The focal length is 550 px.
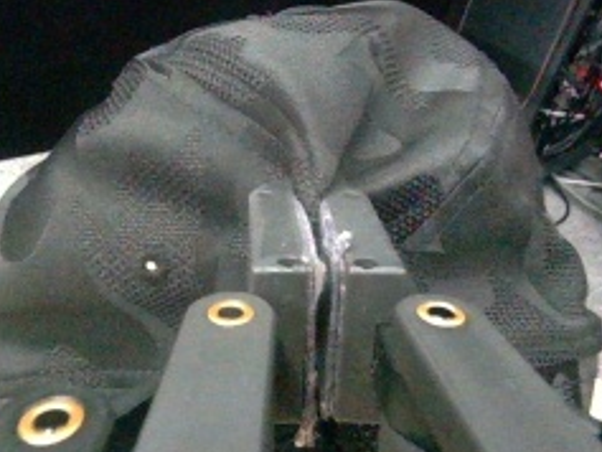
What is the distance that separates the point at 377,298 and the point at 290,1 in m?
1.43

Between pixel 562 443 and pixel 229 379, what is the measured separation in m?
0.03

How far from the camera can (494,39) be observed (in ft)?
4.86

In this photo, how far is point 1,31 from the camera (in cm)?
102.3

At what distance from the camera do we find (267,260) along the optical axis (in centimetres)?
8.5

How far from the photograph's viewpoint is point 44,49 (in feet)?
3.60

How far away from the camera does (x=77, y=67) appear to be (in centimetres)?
116.3

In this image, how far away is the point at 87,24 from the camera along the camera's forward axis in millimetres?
1120

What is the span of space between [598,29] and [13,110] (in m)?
1.72

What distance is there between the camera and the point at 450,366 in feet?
0.21

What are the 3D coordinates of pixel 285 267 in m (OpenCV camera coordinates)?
(-0.002, 0.006, 0.083)

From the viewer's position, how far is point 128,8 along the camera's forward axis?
1.15 metres

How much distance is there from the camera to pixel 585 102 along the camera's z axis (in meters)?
1.80

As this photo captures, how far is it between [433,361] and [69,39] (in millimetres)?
1237

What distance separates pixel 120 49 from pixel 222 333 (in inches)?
49.97

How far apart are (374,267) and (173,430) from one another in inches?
1.61

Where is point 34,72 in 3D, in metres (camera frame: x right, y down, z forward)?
(-0.568, -0.327, 1.113)

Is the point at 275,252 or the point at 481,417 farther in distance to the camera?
the point at 275,252

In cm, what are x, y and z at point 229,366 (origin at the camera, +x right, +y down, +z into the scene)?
(-0.8, 1.6, 6.4)
